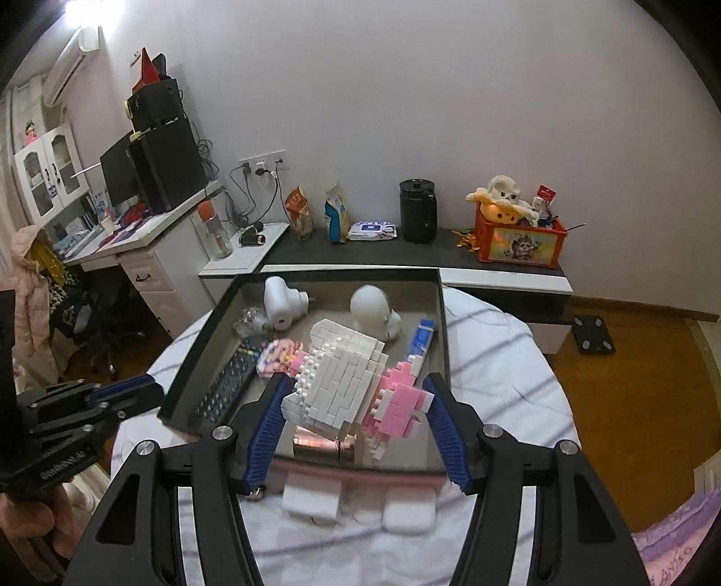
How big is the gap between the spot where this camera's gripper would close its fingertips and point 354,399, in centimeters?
3.4

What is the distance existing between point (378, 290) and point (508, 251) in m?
0.783

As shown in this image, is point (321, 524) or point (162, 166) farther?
point (162, 166)

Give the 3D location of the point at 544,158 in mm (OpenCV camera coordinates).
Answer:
(730, -581, 771)

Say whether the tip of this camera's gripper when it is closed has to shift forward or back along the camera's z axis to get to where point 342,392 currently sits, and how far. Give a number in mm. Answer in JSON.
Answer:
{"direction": "back", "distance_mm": 32}

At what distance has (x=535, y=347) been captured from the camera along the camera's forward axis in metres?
0.279

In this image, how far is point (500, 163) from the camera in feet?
2.788

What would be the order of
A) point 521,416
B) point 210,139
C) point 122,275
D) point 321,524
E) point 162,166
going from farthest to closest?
point 122,275 > point 210,139 > point 162,166 > point 521,416 > point 321,524

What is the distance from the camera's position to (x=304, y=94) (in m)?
0.818

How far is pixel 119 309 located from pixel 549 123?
2344 millimetres

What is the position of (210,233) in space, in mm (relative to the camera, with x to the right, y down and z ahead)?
(-601, -316, 1021)

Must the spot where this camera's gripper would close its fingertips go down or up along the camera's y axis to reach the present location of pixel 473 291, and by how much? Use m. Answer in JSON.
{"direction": "up", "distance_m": 0.094}

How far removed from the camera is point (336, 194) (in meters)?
1.034

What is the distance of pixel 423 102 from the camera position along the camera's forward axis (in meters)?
0.766

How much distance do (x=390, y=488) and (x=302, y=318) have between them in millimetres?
241

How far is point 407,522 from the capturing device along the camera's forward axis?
0.553ft

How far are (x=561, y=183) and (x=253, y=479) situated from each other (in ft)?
4.166

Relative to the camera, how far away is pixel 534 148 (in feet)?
2.491

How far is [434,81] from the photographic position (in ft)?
2.294

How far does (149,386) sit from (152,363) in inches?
63.65

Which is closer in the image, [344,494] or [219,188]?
[344,494]

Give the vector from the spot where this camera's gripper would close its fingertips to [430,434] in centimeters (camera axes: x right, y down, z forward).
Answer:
(6.9, 8.0, 10.4)

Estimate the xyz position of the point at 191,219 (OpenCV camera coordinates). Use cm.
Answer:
(-68.7, -37.7, 98.1)

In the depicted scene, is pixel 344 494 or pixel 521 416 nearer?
pixel 344 494

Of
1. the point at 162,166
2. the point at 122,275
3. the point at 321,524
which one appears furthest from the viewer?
the point at 122,275

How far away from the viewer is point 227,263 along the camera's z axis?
3.500 feet

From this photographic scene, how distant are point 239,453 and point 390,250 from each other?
3.280ft
